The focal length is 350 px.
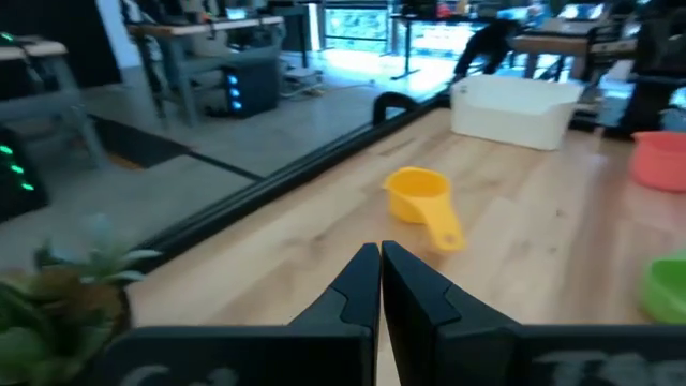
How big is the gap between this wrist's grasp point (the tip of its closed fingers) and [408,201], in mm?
267

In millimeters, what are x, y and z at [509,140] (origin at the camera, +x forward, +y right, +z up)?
(592, 280, 94)

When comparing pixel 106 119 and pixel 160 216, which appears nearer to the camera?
pixel 160 216

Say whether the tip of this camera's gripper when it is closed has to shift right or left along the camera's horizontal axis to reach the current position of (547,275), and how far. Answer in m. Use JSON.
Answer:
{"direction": "right", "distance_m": 0.176}

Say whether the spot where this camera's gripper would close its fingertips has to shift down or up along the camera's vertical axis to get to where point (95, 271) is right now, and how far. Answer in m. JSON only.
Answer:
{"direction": "down", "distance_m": 0.032}

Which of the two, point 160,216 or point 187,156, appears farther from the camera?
point 187,156

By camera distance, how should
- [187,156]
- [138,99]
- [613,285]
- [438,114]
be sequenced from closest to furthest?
[613,285], [438,114], [187,156], [138,99]

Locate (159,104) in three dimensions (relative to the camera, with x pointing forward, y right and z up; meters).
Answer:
(3.860, -2.095, 1.024)

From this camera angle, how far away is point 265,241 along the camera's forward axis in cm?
38.4

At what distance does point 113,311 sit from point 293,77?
4138 millimetres

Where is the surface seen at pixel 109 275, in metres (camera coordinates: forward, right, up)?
(0.239, -0.164, -0.055)

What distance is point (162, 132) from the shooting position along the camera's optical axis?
10.518 feet

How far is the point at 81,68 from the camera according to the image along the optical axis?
361.0 cm

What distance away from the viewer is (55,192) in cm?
234.3

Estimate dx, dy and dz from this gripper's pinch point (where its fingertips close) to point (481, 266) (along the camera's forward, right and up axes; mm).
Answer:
(223, 120, -49)

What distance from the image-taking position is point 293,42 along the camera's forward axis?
4236mm

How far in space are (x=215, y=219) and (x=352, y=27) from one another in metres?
4.666

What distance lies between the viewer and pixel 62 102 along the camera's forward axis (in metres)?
2.809

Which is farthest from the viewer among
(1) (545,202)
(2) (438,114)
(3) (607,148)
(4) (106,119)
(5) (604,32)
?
(4) (106,119)

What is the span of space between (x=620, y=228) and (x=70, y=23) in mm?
4663

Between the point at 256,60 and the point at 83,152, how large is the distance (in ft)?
5.850

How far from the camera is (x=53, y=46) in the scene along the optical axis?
273.8 centimetres

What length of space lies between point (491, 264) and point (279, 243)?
0.716 ft

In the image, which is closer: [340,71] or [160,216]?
[160,216]

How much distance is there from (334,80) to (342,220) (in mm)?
4190

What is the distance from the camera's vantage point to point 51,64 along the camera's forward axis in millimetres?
2757

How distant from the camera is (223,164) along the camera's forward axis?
255.5 centimetres
